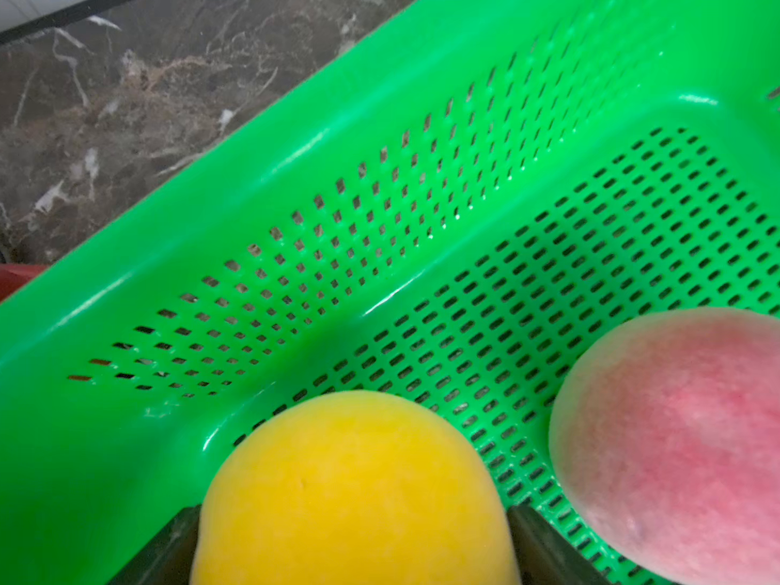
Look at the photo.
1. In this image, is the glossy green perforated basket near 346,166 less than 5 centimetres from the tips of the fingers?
No
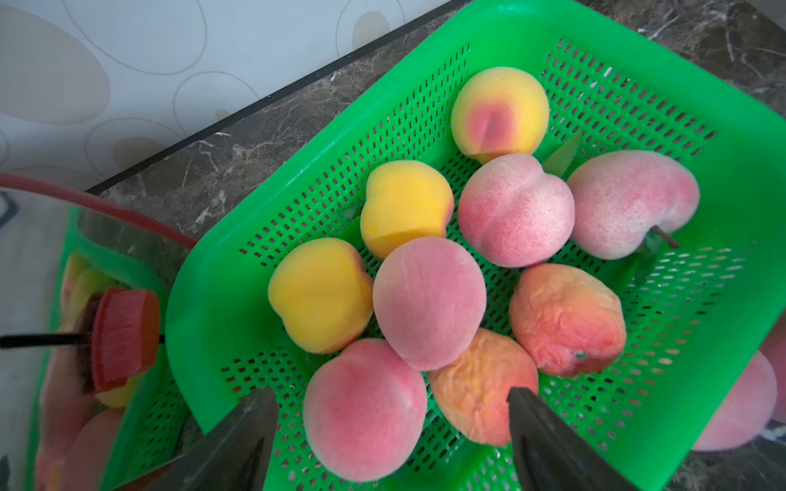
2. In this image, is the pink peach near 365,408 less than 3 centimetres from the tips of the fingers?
No
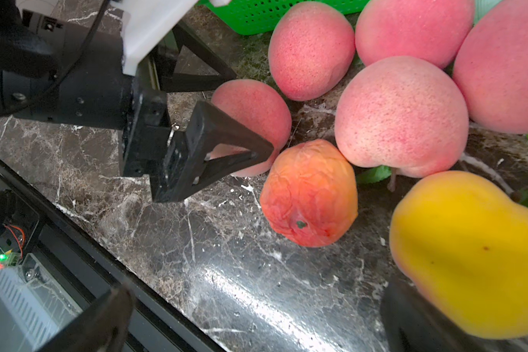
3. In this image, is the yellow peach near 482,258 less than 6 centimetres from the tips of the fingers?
No
